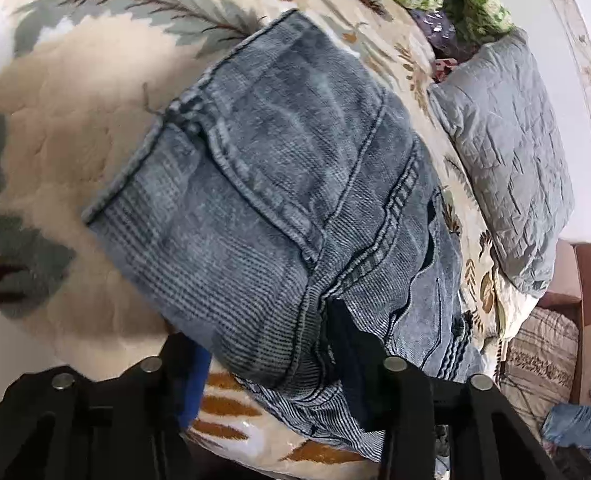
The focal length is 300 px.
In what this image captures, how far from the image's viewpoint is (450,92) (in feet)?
1.532

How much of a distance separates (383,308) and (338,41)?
9.45 inches

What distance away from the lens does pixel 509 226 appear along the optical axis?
22.54 inches

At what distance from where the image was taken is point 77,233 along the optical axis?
3.46 inches

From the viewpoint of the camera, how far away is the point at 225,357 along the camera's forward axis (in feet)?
0.273

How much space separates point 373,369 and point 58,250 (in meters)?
0.113

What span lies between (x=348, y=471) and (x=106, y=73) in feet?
0.999

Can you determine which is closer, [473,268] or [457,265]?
[457,265]

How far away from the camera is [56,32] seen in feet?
0.238

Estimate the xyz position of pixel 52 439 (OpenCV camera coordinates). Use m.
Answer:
(-0.052, 0.045, 0.039)

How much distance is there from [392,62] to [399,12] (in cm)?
22.4

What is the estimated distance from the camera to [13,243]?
72mm

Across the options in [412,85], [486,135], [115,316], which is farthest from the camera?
[486,135]

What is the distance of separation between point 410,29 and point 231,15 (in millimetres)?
493

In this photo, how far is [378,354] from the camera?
8.9 centimetres

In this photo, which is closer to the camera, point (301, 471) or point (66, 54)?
point (66, 54)

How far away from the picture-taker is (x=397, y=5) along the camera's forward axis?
41.9cm

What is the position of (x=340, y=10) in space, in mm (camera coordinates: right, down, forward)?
(60, -267, 277)

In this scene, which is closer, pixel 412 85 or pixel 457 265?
pixel 457 265

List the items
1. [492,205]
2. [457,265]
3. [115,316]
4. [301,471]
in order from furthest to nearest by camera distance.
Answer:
[492,205], [457,265], [301,471], [115,316]

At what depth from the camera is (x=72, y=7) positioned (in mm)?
75

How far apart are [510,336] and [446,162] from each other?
0.547m

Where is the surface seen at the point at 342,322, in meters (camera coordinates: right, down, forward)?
(0.017, 0.029, 0.102)
